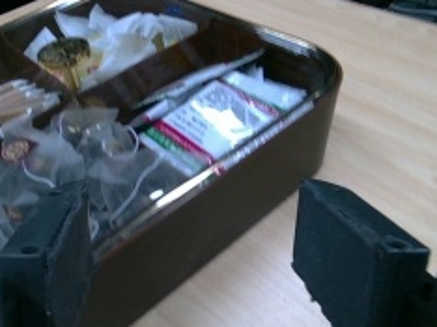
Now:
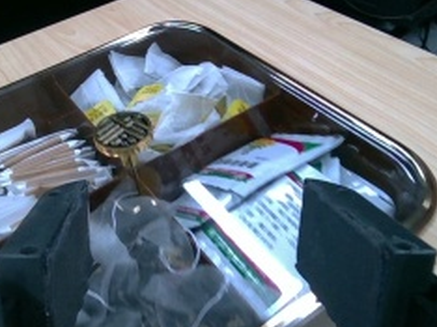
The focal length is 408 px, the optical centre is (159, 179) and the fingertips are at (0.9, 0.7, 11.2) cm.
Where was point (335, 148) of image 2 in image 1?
[258, 58]
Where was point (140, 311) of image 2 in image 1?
[86, 190]
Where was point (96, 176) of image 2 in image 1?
[44, 101]
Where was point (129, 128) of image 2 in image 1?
[69, 47]
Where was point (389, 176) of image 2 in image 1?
[304, 73]
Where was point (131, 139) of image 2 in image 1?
[71, 54]
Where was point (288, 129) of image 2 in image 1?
[220, 60]
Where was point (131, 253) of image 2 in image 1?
[77, 150]
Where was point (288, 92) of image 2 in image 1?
[216, 24]
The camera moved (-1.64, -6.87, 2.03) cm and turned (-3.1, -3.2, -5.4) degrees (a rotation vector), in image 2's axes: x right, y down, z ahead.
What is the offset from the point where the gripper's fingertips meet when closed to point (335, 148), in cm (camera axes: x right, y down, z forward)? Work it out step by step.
In image 1: (258, 58)
Lens distortion: small
Corrected for the turn = (258, 58) rotated by (3.1, 3.2, 5.4) degrees = (297, 43)
Parallax in y = 43 - 148 = -105 px
Pixels from centre = 43 - 179 = -136 px
Depth = (focal length · move down - pixels from centre · move ahead) / parallax = (408 · (-6.87) - (-136) · 2.03) / (-105) = (-2802.96 - (-276.08)) / (-105) = -2526.88 / (-105) = 24.1 cm
Right of the camera = (x - centre x) · depth / focal length = (335 - 159) · 24.1 / 408 = 10.4 cm
Down from the camera = (y - centre y) · depth / focal length = (148 - 179) · 24.1 / 408 = -1.8 cm
From the fingertips = (right, down, depth) - fingertips = (10.4, -1.8, 24.1) - (0.9, 0.7, 11.2) = (9.5, -2.5, 12.9) cm
Would the fingertips close on that exact spot? no
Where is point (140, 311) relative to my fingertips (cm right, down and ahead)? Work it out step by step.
In image 1: (86, 190)
Lens distortion: small
Corrected for the turn = (86, 190) rotated by (3.1, 3.2, 5.4) degrees = (110, 162)
Parallax in y = 162 - 311 = -149 px
Pixels from centre = 162 - 179 = -17 px
Depth = (focal length · move down - pixels from centre · move ahead) / parallax = (408 · (-6.87) - (-17) · 2.03) / (-149) = (-2802.96 - (-34.51)) / (-149) = -2768.45 / (-149) = 18.6 cm
Right of the camera = (x - centre x) · depth / focal length = (140 - 159) · 18.6 / 408 = -0.9 cm
Down from the camera = (y - centre y) · depth / focal length = (311 - 179) · 18.6 / 408 = 6.0 cm
From the fingertips = (right, down, depth) - fingertips = (-0.9, 6.0, 18.6) - (0.9, 0.7, 11.2) = (-1.8, 5.3, 7.4) cm
Would the fingertips close on that exact spot? no
